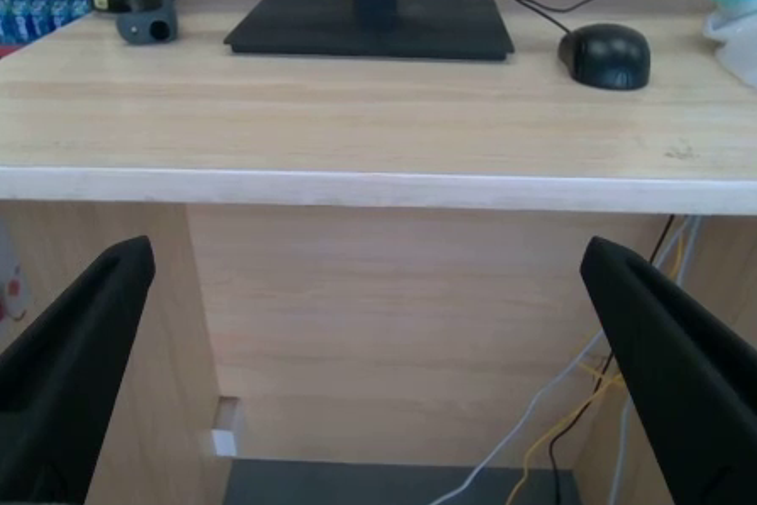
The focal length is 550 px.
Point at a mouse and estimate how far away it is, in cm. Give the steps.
Pixel: (605, 53)
Endpoints: (559, 56), (649, 56)
Size in pixels = 649 - 559 = 90 px
True size ≈ 6.1 cm
Distance from the camera = focal length · true size / size in pixels = 550 · 6.1 / 90 = 37.3 cm
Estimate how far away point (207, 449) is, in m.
1.011
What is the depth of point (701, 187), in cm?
27.7
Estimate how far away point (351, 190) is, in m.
0.290
